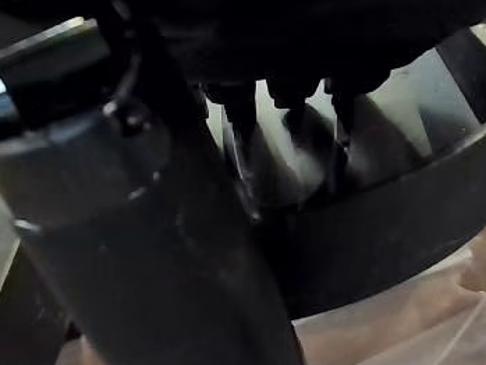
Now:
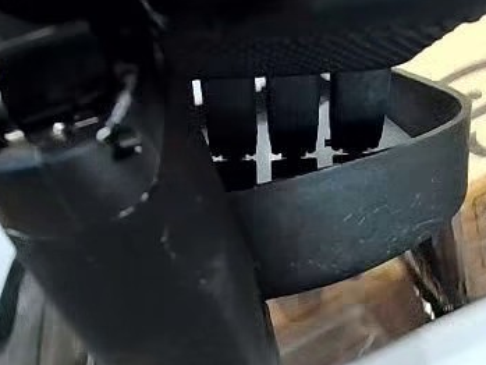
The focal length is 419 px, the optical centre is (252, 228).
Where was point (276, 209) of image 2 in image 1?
moved
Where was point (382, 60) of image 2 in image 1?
on the gripper
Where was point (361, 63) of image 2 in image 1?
on the gripper
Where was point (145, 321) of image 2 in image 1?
on the gripper
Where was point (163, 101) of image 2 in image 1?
on the gripper
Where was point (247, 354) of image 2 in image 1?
on the gripper
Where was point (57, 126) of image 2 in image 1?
moved
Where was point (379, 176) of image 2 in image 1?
moved
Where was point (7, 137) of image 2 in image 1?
on the gripper
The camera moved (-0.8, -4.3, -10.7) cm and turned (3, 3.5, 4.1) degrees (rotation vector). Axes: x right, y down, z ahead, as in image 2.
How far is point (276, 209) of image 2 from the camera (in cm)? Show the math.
In image 1: it moved, so can't triangulate
Depth ≈ 7.8 cm
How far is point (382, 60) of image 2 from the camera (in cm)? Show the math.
In image 1: it moves with the camera, so can't triangulate
Depth ≈ 6.9 cm
